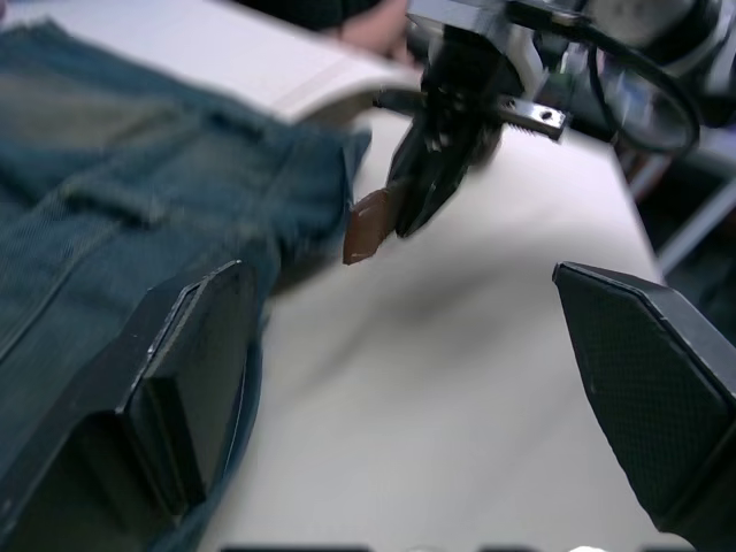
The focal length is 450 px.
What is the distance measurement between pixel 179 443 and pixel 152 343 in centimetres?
1.4

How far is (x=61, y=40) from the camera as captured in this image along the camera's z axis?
1.254 ft

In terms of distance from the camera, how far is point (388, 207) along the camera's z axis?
0.733 ft

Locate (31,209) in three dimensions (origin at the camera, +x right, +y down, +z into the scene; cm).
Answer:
(-16.0, -3.1, 21.3)

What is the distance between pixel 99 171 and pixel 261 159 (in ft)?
0.361

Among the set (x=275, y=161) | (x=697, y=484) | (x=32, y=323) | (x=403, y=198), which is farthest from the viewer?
(x=275, y=161)

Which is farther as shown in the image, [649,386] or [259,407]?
[259,407]

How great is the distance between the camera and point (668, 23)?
256 millimetres

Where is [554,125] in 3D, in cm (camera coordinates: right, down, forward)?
(9.3, -7.4, 22.5)

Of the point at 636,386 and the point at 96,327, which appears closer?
the point at 636,386

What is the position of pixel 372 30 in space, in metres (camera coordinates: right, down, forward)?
(0.007, -0.443, 0.816)

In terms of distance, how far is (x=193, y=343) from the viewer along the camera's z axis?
6.4 centimetres

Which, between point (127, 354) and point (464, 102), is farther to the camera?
point (464, 102)

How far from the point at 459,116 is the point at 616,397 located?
0.189 m

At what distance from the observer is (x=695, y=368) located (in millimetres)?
61

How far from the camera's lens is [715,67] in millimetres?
280

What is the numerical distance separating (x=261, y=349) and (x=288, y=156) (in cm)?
16.1

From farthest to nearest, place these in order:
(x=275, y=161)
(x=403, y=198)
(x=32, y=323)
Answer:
(x=275, y=161), (x=403, y=198), (x=32, y=323)

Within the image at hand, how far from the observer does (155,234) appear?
8.78 inches

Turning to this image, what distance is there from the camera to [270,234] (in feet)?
0.837

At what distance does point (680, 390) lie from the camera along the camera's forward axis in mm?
63

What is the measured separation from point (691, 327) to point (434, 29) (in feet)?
0.623
